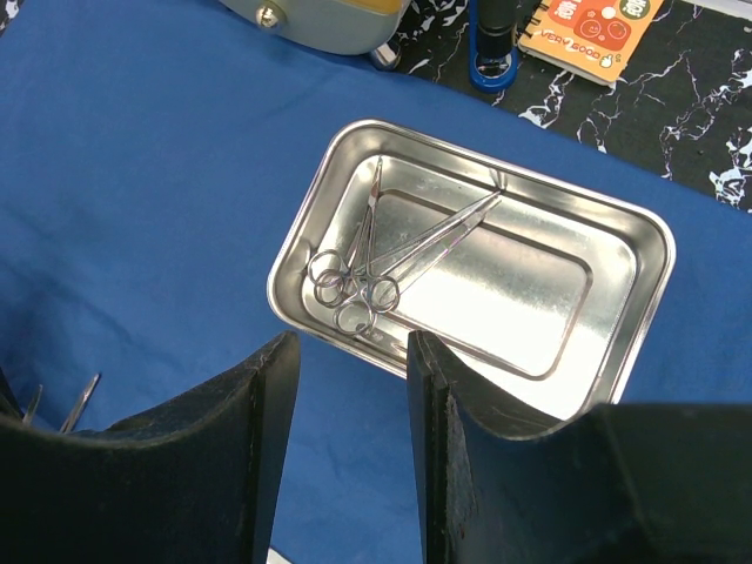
[request] remaining fingertip advance to the tray near [544, 300]? In inches, please.
[reply] Approximately 4.6 in
[request] Left or right of the gripper: the tray near [544, 300]?
[reply] Right
